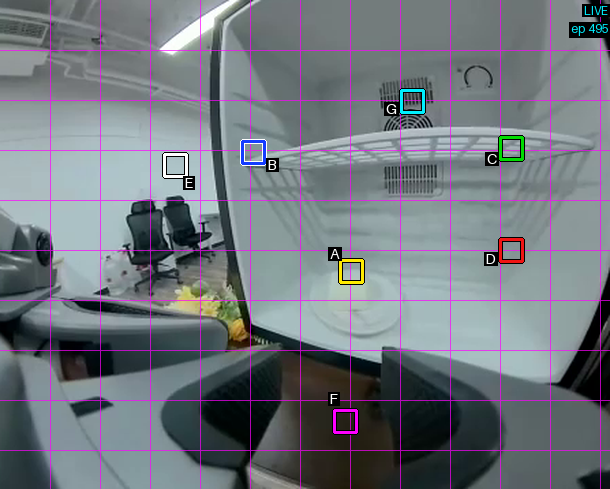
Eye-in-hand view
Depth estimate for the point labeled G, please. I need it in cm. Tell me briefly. Maybe 27.3 cm.
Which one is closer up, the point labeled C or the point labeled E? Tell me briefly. Pretty sure it's the point labeled C.
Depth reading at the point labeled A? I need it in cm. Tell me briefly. It's roughly 28.8 cm from the lens.
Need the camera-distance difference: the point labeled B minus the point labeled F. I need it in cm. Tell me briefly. by 9.1 cm
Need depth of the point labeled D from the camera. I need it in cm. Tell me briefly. The camera is 22.8 cm from the point labeled D.
